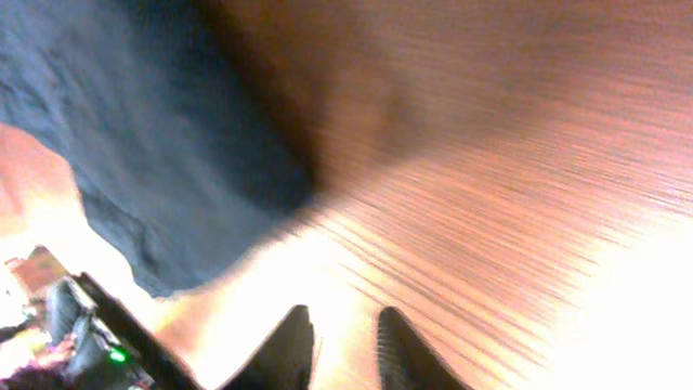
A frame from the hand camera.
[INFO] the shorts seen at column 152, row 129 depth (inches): 5.9
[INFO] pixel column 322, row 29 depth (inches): 4.8
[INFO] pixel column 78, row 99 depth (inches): 6.7
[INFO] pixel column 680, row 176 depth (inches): 3.2
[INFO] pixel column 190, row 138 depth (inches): 5.6
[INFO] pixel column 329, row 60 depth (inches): 5.0
